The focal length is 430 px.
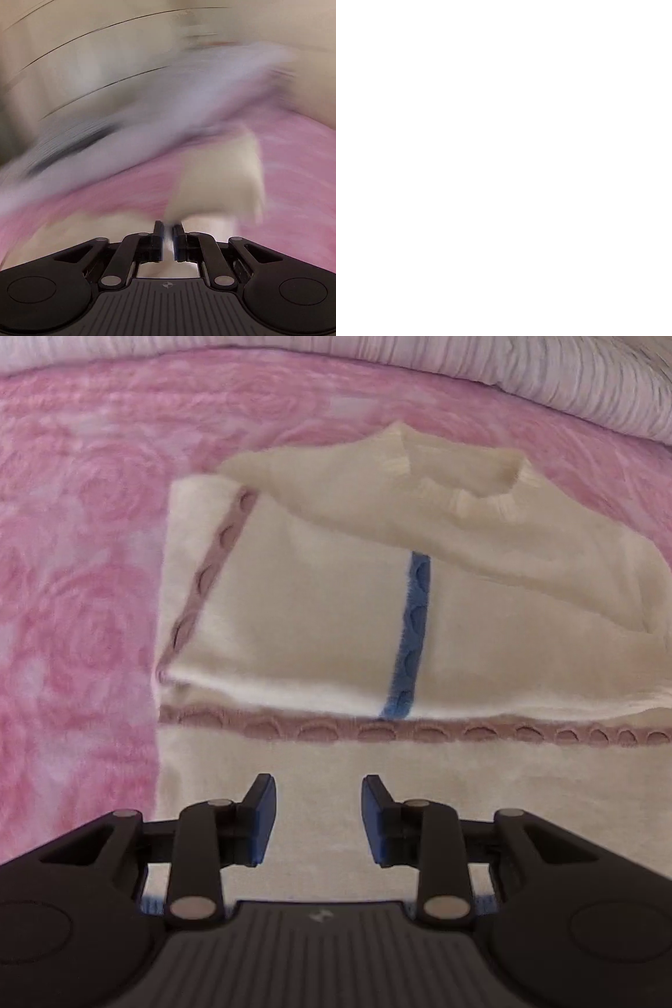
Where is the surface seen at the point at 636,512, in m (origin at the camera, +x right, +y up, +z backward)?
(0.372, 0.198, -0.413)

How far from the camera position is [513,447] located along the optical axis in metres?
0.41

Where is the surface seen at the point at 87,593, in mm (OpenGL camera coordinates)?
(-183, 60, -281)

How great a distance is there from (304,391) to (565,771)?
1.431 ft

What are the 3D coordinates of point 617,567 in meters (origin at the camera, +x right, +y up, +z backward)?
(0.285, 0.106, -0.362)

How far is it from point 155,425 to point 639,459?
2.110 feet

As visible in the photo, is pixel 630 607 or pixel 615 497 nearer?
pixel 630 607

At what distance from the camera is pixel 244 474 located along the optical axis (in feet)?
1.08

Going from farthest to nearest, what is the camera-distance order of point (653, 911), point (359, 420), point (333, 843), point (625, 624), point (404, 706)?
1. point (359, 420)
2. point (625, 624)
3. point (404, 706)
4. point (333, 843)
5. point (653, 911)

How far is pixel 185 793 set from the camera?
0.22 metres

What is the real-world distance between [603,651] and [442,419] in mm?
294

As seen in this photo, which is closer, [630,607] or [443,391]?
[630,607]

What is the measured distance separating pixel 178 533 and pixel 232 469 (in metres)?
0.09

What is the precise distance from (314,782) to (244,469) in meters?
0.26

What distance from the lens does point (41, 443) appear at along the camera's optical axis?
0.34 m

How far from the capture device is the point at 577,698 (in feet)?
0.94

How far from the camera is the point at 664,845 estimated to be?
0.856 feet

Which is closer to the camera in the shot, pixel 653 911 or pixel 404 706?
pixel 653 911

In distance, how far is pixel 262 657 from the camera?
0.853ft

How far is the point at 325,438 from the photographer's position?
0.37 metres

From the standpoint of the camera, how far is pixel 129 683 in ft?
0.86

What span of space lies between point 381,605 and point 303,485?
13.0cm

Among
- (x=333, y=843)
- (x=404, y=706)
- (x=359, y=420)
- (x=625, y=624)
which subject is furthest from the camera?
(x=359, y=420)
